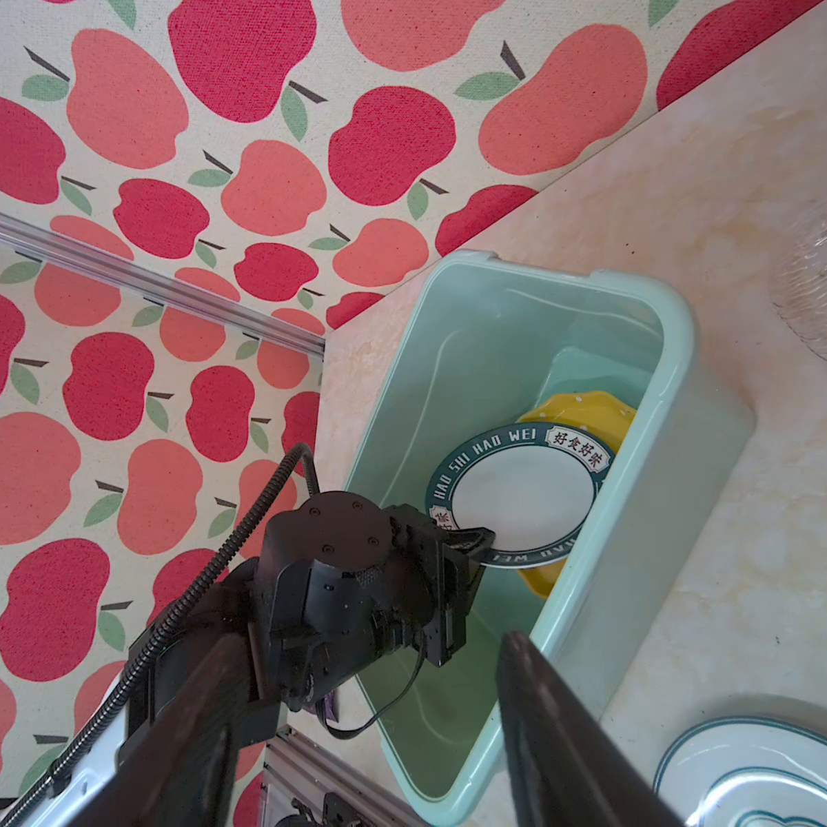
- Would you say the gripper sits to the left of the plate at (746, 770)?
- Yep
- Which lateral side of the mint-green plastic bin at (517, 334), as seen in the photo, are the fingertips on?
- Left
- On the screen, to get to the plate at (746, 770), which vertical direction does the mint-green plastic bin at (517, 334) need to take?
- Down
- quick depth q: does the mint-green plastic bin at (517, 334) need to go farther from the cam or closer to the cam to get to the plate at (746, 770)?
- Closer
